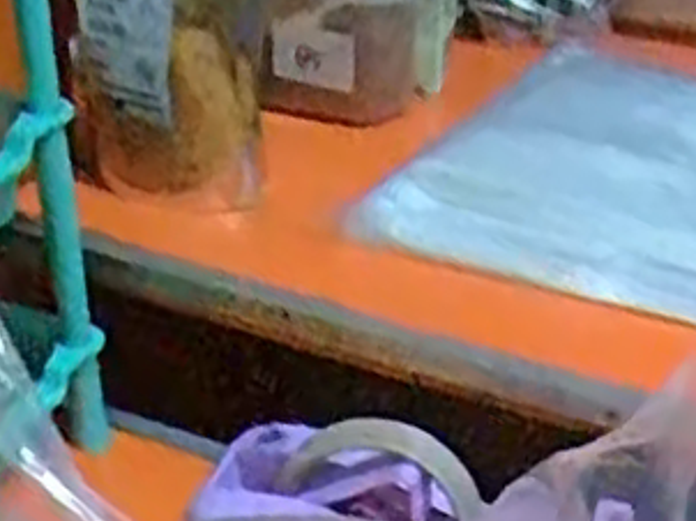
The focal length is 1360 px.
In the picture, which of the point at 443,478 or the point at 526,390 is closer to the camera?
the point at 443,478

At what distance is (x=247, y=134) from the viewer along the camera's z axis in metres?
0.83

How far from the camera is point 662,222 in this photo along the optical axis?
0.76m

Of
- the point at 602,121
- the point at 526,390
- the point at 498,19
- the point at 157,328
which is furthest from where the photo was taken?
the point at 498,19

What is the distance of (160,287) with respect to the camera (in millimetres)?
765

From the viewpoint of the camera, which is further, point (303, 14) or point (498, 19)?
point (498, 19)

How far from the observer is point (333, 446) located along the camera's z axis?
0.61 metres

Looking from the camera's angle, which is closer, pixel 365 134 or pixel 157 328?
pixel 157 328

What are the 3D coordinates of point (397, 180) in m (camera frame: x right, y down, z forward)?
(0.030, -0.048, 0.820)

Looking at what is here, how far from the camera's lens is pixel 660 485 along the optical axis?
1.914 ft

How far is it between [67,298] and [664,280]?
1.056 feet

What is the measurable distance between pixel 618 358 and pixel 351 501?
0.23 m

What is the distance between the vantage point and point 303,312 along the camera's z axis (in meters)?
0.72

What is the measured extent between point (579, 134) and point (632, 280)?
0.494ft

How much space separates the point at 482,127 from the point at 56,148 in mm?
277

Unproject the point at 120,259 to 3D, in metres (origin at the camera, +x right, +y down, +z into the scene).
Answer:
(-0.127, -0.001, 0.774)

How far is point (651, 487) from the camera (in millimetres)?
584

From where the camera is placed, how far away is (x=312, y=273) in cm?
84.2

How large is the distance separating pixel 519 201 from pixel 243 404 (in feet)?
0.65

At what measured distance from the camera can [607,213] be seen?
0.77 meters

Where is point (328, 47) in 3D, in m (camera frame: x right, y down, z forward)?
(-0.013, -0.145, 0.929)

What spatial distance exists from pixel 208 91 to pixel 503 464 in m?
0.28

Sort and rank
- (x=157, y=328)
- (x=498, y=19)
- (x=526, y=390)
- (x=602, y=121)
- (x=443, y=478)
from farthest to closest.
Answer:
(x=498, y=19), (x=602, y=121), (x=157, y=328), (x=526, y=390), (x=443, y=478)
